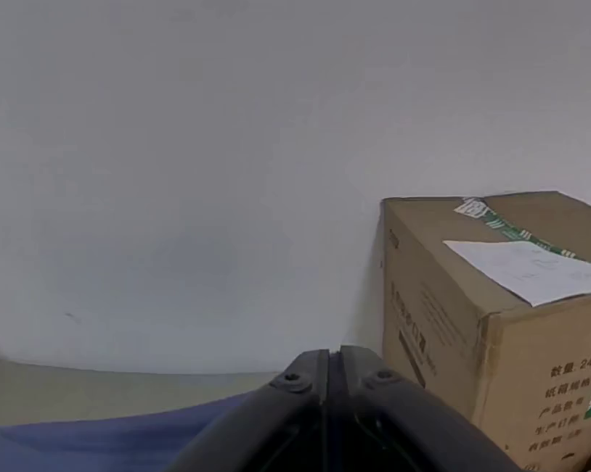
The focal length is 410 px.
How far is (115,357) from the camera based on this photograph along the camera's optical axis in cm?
117.9

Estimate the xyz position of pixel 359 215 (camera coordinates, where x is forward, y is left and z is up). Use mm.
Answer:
(1054, -163, 51)

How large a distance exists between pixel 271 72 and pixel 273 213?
0.352m

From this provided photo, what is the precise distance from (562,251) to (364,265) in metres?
0.553

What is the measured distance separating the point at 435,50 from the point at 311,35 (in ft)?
1.024

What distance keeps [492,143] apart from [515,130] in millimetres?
80

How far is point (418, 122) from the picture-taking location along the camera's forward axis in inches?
38.24

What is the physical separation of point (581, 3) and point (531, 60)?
0.869 ft

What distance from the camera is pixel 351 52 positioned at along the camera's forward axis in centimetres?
91.1

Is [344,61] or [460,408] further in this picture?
[344,61]

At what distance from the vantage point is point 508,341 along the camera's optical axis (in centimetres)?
48.8

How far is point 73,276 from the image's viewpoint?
1096 millimetres

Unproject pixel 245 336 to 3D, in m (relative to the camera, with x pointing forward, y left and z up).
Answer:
(1.162, 0.144, -0.289)

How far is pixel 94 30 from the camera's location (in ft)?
2.889

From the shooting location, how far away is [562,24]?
87.3cm

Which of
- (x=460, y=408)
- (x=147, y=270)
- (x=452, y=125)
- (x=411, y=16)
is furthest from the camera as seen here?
(x=147, y=270)

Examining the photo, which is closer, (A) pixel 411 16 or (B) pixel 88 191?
(A) pixel 411 16

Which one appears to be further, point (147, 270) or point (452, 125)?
point (147, 270)

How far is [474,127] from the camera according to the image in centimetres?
97.5

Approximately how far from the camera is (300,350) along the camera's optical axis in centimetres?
118.3

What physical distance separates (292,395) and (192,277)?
3.452 ft

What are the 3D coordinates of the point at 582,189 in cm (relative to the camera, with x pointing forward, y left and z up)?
(104.3, -86.7, 11.7)

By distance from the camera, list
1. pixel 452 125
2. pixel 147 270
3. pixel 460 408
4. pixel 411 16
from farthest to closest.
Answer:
pixel 147 270, pixel 452 125, pixel 411 16, pixel 460 408
